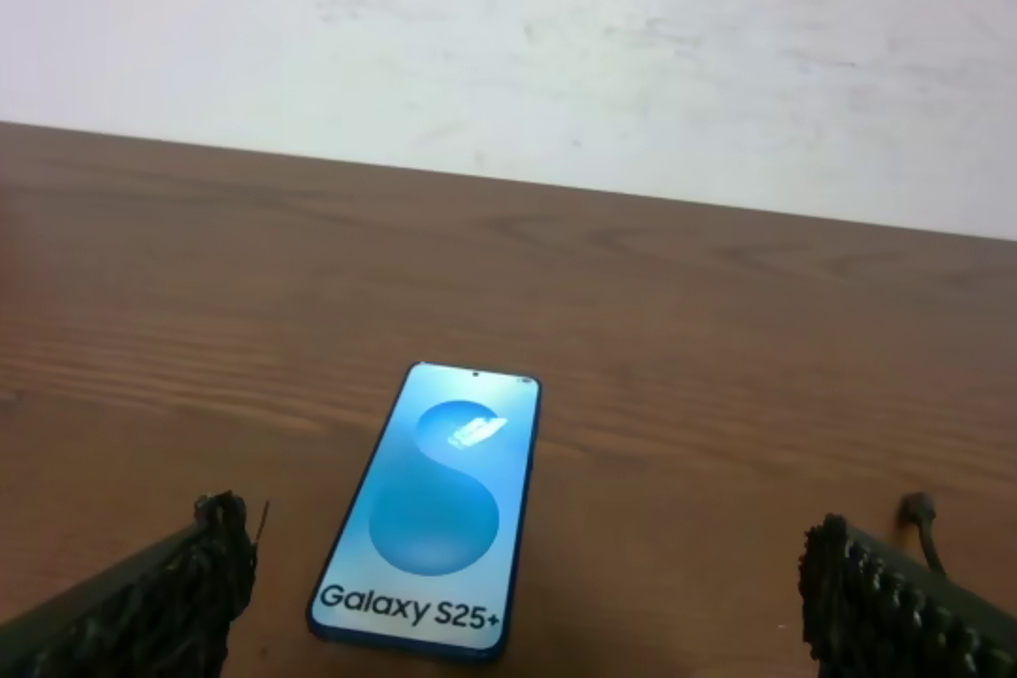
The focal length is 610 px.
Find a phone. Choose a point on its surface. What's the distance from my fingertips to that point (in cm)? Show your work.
Where the fingertips would meet: at (522, 556), depth ≈ 9.5 cm
Phone: at (417, 577), depth ≈ 23.6 cm
Ahead = object depth - fingertip depth = 23.6 - 9.5 = 14.1 cm
Right of the fingertips ≈ -4.2 cm
Down from the fingertips ≈ 5.8 cm
Total distance = sqrt(ahead^2 + right^2 + down^2) = sqrt(14.1^2 + (-4.2)^2 + 5.8^2) = 15.8 cm
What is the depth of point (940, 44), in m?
0.507
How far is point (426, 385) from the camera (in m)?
0.328
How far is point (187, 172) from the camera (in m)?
0.528
